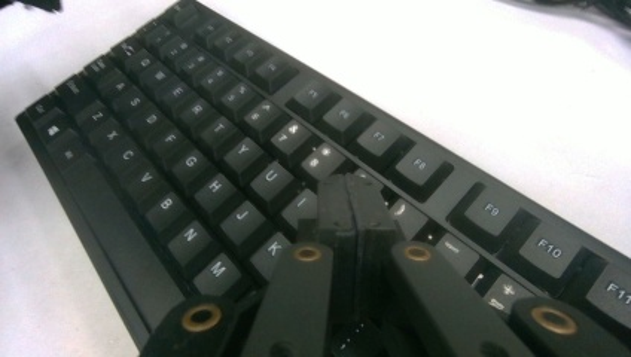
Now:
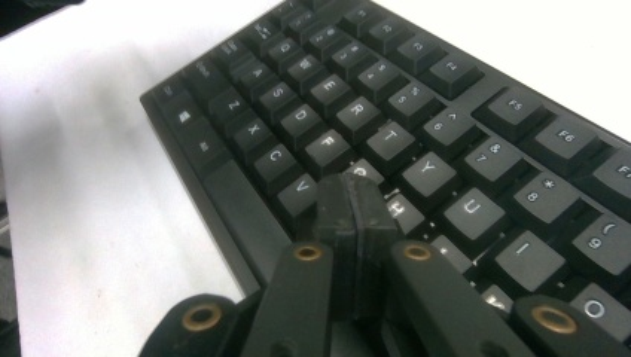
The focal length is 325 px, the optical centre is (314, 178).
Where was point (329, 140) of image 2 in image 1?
[173, 137]
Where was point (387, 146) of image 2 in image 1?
[217, 136]
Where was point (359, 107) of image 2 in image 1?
[199, 108]
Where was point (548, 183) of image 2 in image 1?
[327, 150]
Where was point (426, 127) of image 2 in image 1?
[247, 117]
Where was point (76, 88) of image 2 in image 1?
out of view
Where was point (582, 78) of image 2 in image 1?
[389, 67]
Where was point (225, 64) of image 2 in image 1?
[94, 81]
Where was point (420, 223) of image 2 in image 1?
[234, 194]
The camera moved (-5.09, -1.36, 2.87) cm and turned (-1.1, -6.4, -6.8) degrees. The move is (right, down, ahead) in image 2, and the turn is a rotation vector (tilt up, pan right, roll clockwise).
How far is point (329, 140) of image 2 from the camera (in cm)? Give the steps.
Match in image 1: (173, 137)
Lens distortion: small
Corrected for the turn = (173, 137) rotated by (1.1, 6.4, 6.8) degrees = (220, 119)
Parallax in x = 220 - 329 = -109 px
Pixels from centre = 220 - 314 = -94 px
Depth = (focal length · move right - pixels from centre · move ahead) / parallax = (325 · (-5.09) - (-94) · 2.87) / (-109) = (-1654.25 - (-269.78)) / (-109) = -1384.47 / (-109) = 12.7 cm
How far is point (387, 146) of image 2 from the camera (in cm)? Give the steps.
Match in image 1: (217, 136)
Lens distortion: small
Corrected for the turn = (217, 136) rotated by (1.1, 6.4, 6.8) degrees = (261, 122)
Parallax in x = 261 - 387 = -126 px
Pixels from centre = 261 - 314 = -53 px
Depth = (focal length · move right - pixels from centre · move ahead) / parallax = (325 · (-5.09) - (-53) · 2.87) / (-126) = (-1654.25 - (-152.11)) / (-126) = -1502.14 / (-126) = 11.9 cm
